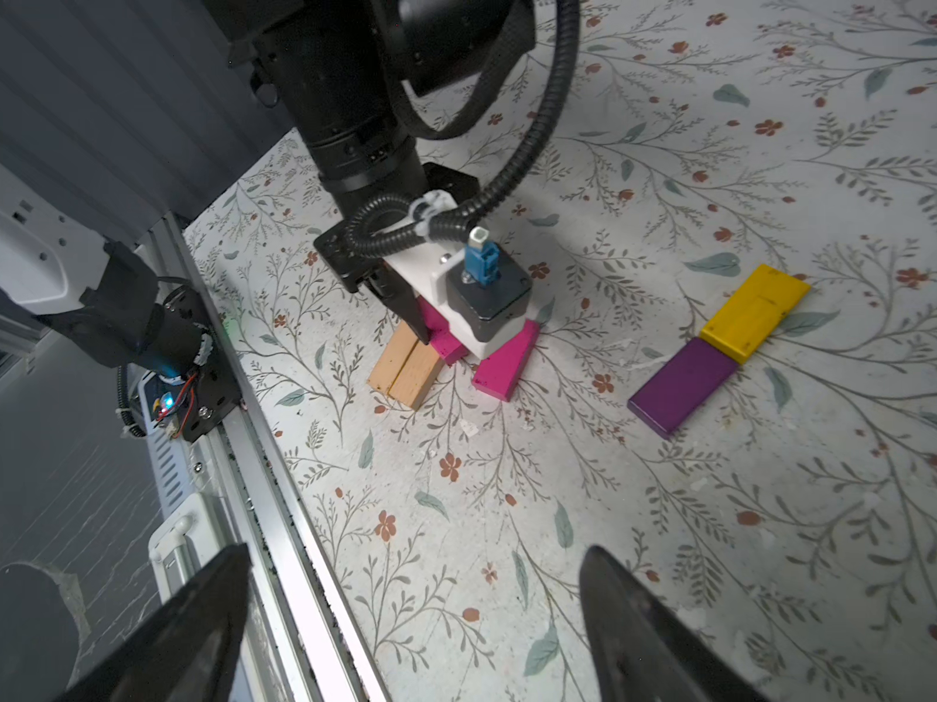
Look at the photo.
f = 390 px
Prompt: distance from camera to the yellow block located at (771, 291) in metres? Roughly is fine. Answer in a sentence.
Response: Measured from the camera, the yellow block located at (771, 291) is 0.25 meters away.

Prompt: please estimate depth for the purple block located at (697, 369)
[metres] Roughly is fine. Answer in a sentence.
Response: The depth at the purple block located at (697, 369) is 0.25 meters.

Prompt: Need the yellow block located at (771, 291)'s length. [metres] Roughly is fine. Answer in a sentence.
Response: The actual length of the yellow block located at (771, 291) is close to 0.06 meters.

